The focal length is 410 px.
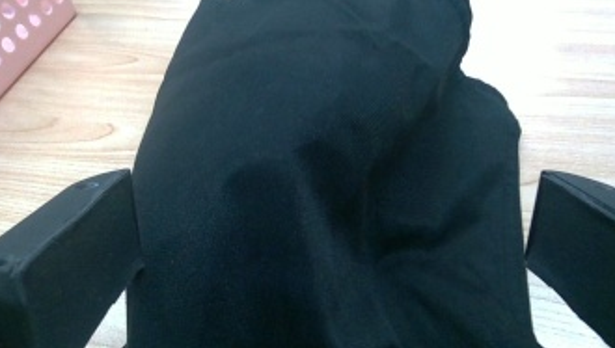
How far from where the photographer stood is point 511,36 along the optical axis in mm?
250

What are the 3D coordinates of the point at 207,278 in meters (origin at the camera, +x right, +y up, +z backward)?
(-0.022, -0.023, -0.090)

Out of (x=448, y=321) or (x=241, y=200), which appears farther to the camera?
(x=448, y=321)

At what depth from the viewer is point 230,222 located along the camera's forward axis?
0.10 meters

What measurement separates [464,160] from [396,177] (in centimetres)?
4.1

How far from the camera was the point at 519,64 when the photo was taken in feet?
0.77

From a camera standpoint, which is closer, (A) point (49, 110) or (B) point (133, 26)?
(A) point (49, 110)

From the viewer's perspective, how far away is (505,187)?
18.2 centimetres

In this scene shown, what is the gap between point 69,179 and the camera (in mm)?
213

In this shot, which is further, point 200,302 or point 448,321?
point 448,321

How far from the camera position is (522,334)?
14.1cm

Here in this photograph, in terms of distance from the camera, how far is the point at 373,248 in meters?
0.15

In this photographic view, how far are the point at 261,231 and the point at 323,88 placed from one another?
5.0cm

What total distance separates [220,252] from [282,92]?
5.3 centimetres

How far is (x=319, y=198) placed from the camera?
0.380ft

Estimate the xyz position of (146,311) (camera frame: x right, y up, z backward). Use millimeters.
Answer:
(-35, -30, -88)

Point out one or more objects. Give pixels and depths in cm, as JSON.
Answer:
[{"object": "cloth", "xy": [323, 185], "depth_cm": 11.7}]

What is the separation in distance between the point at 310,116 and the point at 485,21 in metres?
0.20
